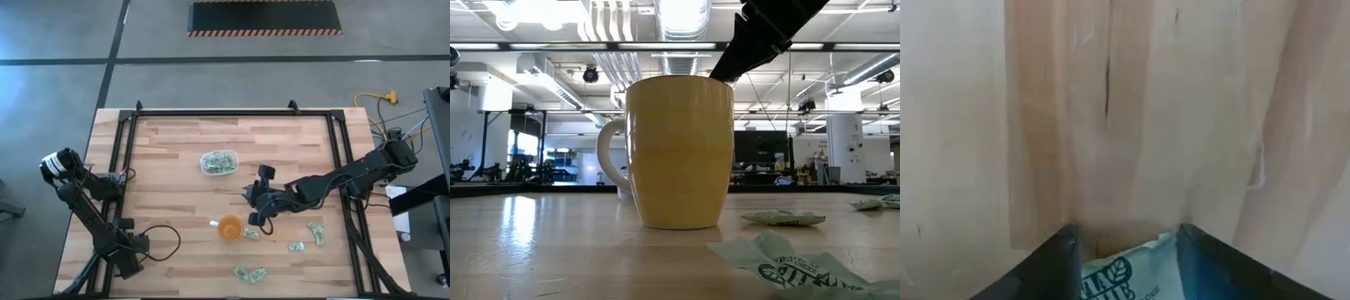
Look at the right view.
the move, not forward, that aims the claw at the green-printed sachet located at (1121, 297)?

Left by 0.2 cm; down by 2.3 cm.

